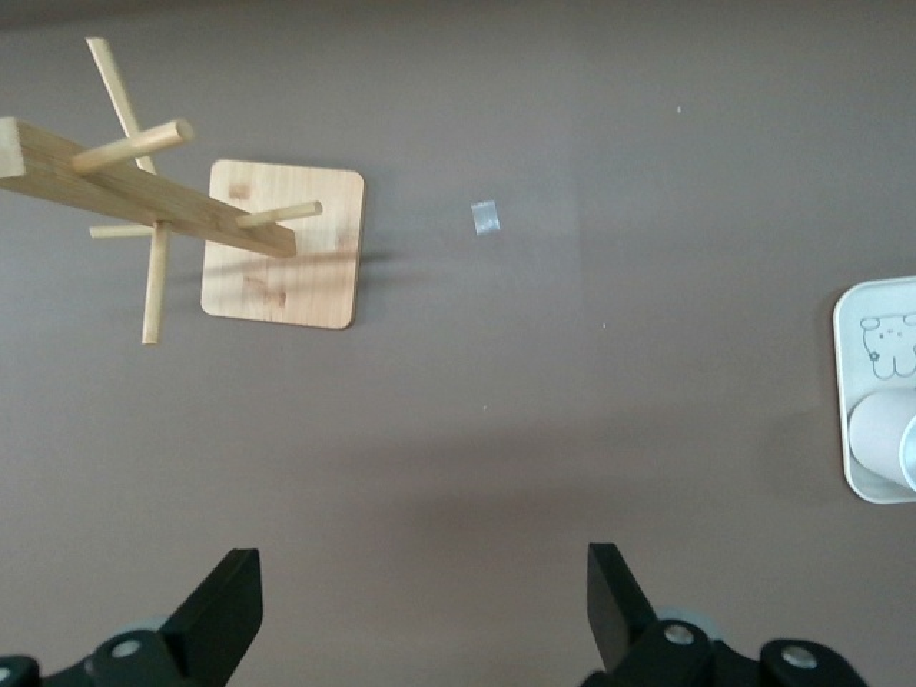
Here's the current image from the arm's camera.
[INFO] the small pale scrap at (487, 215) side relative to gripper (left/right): Right.
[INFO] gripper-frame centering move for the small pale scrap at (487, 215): Right by 1 inch and up by 6 inches.
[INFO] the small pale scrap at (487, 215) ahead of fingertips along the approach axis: 16 inches.
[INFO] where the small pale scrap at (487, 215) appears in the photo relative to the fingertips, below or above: Above.
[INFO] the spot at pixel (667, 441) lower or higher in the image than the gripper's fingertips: Higher.
